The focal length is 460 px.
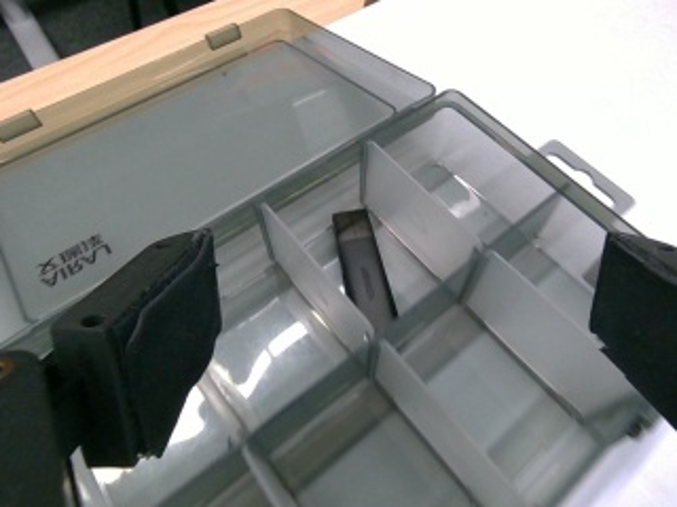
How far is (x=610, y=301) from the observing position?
0.090 m

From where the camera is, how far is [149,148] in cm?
22.7

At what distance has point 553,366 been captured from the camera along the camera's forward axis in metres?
0.153

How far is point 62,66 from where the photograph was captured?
0.964ft

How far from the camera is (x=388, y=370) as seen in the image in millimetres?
145

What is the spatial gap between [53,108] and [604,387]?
0.272 meters

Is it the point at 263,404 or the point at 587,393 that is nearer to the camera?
the point at 587,393

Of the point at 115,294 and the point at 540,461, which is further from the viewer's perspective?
the point at 540,461

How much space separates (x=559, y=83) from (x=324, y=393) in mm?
219

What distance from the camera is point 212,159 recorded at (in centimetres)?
22.1

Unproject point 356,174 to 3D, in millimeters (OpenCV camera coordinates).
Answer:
(8, -34, 199)

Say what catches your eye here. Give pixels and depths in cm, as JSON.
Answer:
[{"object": "open box", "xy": [519, 349], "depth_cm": 16.7}]

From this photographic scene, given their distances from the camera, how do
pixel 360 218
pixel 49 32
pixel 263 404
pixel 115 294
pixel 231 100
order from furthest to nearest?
pixel 49 32 → pixel 231 100 → pixel 360 218 → pixel 263 404 → pixel 115 294

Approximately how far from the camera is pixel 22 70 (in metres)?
1.288

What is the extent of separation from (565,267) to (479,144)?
0.064 meters

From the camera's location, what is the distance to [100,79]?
285 mm

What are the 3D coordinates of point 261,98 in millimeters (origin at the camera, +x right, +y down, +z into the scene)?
(-40, -81, 242)

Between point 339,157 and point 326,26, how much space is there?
141 millimetres
